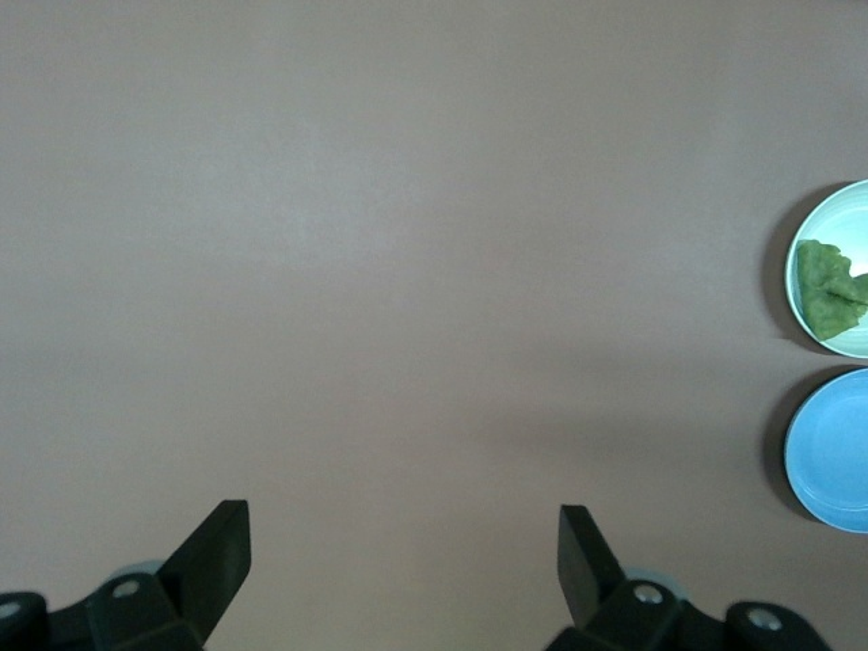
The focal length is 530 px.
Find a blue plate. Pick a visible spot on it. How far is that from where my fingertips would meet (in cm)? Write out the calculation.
Where the fingertips would meet: pixel (405, 530), depth ≈ 16.4 cm
Blue plate: pixel (827, 437), depth ≈ 61.9 cm
Forward = object depth - fingertip depth = 61.9 - 16.4 = 45.5 cm
Right of the fingertips ≈ 47.4 cm
Down from the fingertips ≈ 6.4 cm
Straight-line distance = √(forward² + right² + down²) = √(45.5² + 47.4² + 6.4²) = 66.0 cm
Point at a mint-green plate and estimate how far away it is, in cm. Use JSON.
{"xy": [836, 223], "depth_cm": 59.0}
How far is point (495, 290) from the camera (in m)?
0.613
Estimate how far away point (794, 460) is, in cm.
61.9
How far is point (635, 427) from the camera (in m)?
0.627
